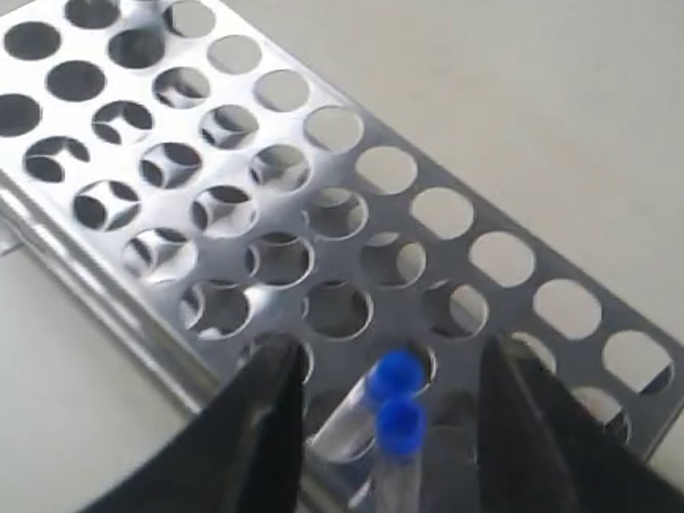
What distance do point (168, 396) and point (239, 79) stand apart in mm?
124

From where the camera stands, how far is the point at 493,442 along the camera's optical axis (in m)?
0.11

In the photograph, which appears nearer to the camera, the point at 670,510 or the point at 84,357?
the point at 670,510

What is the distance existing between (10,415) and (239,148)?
13.1 cm

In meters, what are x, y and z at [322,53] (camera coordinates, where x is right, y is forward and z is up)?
(-0.011, 0.419, 0.111)

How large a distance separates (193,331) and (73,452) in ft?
0.31

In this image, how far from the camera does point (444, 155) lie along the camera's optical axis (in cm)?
38.6

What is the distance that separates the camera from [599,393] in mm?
246

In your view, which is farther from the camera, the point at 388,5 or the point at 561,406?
the point at 388,5

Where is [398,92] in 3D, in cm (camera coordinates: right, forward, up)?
(3.0, 40.7, 8.7)

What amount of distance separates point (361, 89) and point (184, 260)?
18.6 cm

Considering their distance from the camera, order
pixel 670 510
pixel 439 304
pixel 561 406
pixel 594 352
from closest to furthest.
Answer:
pixel 670 510, pixel 561 406, pixel 594 352, pixel 439 304

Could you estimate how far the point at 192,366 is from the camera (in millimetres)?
237

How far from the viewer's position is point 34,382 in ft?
1.03

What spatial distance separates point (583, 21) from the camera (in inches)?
17.65

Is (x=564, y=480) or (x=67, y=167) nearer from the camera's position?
(x=564, y=480)

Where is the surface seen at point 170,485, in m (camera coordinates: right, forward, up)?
(-0.016, 0.080, -0.022)

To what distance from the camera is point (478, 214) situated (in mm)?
264

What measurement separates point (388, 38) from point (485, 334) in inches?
9.37

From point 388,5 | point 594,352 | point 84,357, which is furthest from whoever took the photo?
point 388,5

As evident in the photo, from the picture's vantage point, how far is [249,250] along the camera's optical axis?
0.26 metres

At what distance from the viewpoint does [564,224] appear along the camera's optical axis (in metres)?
0.37

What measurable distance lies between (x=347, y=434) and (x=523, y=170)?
0.21 m
